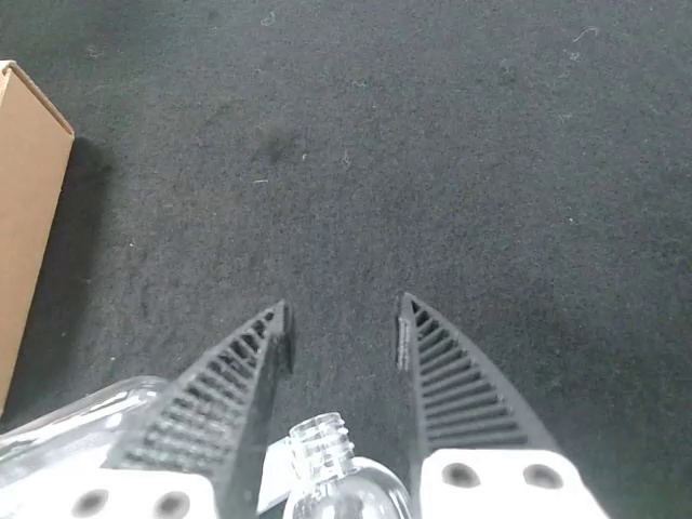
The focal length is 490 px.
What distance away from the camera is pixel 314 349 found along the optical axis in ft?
0.654

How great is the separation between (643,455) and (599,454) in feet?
0.048

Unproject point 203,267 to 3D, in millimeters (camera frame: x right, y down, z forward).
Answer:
(-62, 6, 224)

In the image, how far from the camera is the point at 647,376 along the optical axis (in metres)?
0.179

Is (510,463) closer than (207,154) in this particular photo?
Yes

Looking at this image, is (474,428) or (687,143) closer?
(474,428)

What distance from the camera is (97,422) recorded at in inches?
7.19

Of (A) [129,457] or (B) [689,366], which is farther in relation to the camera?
(B) [689,366]

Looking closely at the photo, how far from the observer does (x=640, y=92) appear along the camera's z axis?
237 mm

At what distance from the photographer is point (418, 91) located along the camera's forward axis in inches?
10.05

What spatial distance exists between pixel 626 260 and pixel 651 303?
20 millimetres

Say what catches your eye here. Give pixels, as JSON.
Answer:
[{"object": "clear plastic bottle", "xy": [329, 461]}]

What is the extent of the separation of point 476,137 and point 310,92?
0.301 feet

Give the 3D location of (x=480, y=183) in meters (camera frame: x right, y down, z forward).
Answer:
(0.065, -0.033, 0.225)

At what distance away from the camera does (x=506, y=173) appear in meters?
0.226

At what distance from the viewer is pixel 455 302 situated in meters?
0.201

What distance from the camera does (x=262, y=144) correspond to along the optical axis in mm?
252

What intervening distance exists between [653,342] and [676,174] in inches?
3.16
